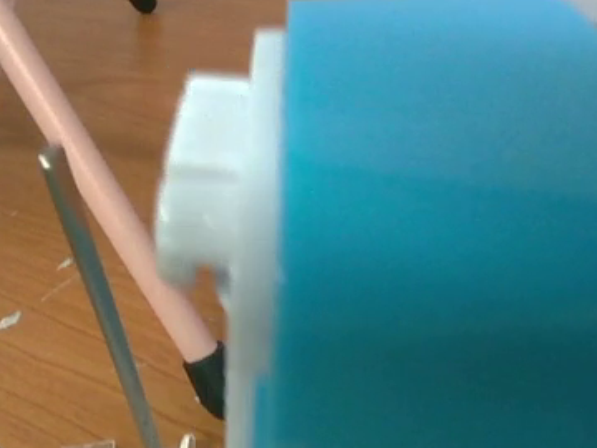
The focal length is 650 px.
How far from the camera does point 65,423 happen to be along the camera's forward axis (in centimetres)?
25.1

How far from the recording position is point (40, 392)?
26.2 centimetres

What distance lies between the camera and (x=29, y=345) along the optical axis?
280mm

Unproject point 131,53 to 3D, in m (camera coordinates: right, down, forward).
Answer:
(-0.119, -0.122, 0.466)

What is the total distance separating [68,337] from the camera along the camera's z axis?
0.282 metres

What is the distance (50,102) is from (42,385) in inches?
4.67

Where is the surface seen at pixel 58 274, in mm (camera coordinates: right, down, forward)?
(-114, 24, 310)

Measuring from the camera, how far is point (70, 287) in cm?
30.3

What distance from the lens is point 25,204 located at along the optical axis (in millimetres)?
350

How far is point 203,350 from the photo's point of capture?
0.778 ft

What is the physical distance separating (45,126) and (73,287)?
0.105 metres

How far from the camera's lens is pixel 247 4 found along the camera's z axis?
0.514 m

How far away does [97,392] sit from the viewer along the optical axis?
26.1cm

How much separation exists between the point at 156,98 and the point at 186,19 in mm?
114

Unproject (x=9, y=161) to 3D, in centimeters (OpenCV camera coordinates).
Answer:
(-16.9, -3.7, 38.0)
